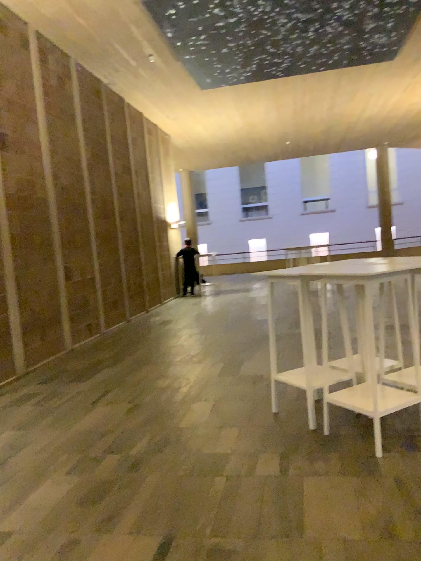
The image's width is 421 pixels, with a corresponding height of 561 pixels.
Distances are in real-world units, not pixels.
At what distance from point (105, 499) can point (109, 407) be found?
5.43ft

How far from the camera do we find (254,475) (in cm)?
286

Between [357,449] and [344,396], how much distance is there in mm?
366

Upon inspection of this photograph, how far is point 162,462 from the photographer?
10.3 ft

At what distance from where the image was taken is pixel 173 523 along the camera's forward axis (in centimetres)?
244

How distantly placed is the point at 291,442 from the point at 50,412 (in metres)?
2.34

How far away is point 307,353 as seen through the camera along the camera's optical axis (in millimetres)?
3855

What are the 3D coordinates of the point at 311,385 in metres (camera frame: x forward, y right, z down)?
(3.50, 0.77, 0.84)

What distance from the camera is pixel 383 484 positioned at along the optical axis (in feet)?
8.61

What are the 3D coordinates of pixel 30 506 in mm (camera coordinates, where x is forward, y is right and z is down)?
(2738, -1051, 1363)

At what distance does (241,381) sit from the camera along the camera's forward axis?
4.76 metres

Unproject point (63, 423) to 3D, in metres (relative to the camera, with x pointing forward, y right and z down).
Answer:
(4.06, -1.27, 1.30)

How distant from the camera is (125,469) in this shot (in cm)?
309

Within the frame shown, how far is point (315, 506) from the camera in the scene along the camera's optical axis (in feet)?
8.07

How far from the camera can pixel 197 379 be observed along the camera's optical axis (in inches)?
196
